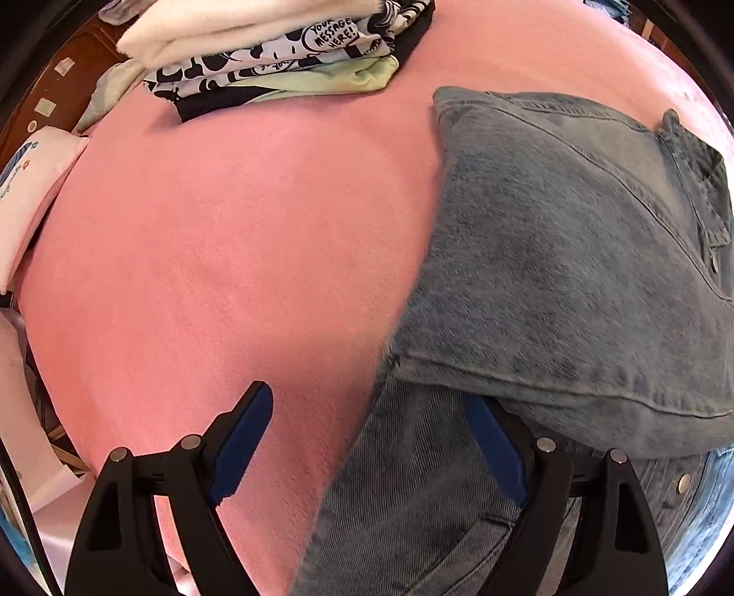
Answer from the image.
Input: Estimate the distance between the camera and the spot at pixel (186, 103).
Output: about 20.4cm
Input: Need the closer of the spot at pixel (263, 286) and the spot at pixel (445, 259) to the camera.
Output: the spot at pixel (445, 259)
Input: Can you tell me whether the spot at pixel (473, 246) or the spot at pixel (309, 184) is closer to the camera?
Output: the spot at pixel (473, 246)
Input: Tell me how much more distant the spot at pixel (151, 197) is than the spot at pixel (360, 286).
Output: about 4.7cm
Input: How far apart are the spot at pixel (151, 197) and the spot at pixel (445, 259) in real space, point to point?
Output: about 25.4cm
